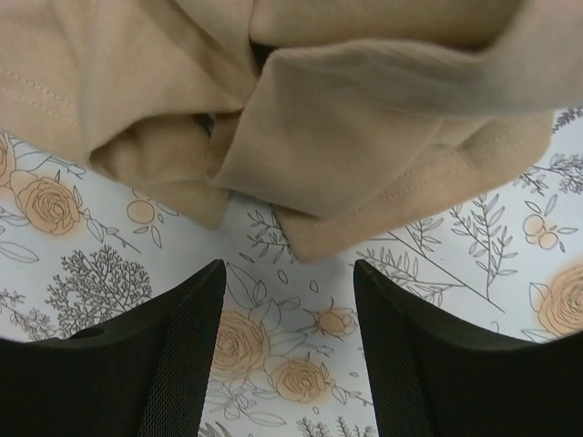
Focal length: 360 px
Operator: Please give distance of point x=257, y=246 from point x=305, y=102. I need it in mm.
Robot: 88mm
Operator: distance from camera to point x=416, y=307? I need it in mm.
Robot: 94mm
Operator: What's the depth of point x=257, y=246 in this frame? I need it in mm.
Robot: 164mm
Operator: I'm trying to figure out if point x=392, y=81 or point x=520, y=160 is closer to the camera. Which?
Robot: point x=392, y=81
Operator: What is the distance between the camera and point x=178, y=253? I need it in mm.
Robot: 166mm
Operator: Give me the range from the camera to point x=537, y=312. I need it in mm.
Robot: 167mm
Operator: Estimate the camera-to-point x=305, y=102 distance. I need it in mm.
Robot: 88mm
